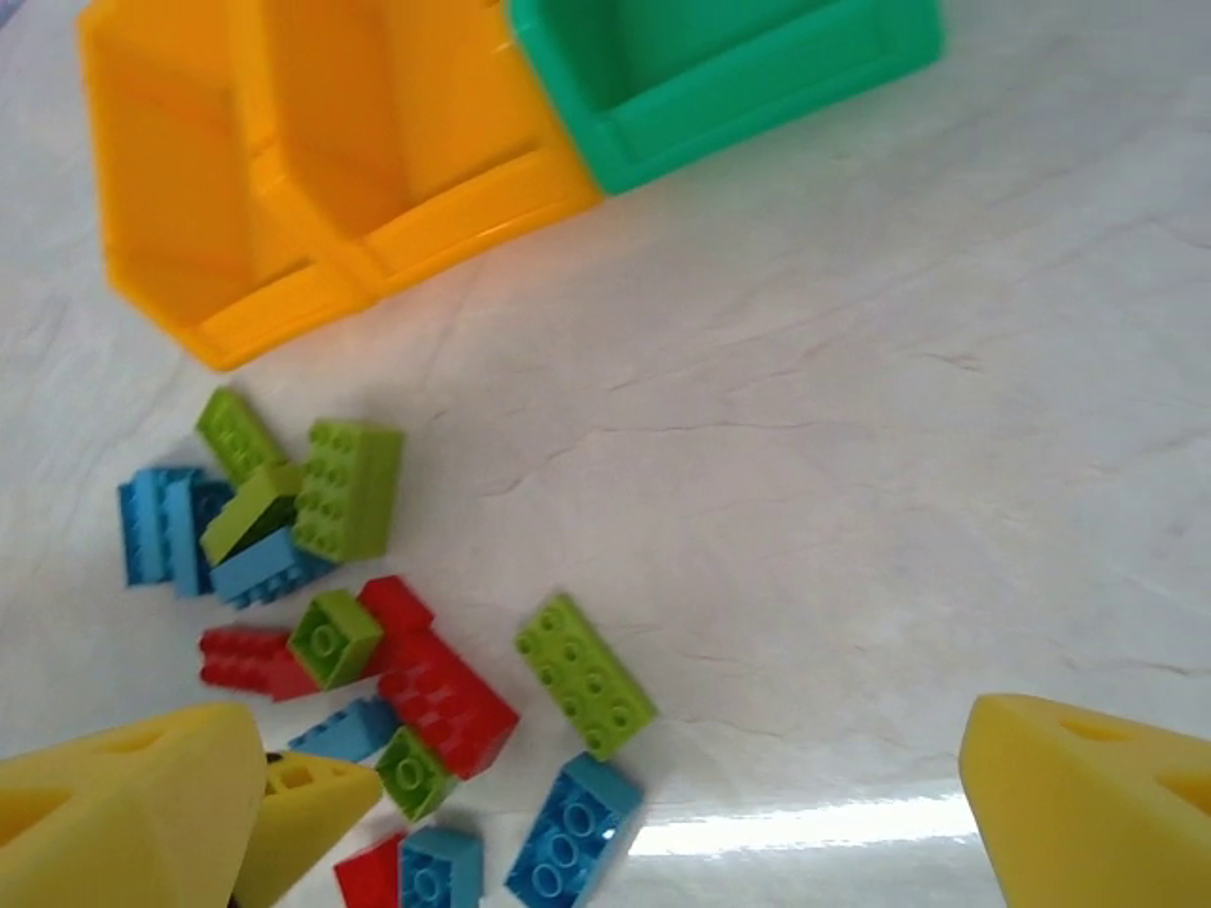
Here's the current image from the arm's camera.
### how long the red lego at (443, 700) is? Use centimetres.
6.1

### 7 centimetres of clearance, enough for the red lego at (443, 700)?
Yes.

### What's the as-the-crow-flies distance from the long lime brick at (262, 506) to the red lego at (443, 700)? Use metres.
0.136

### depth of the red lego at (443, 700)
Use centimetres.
32.7

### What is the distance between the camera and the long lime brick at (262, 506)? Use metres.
0.368

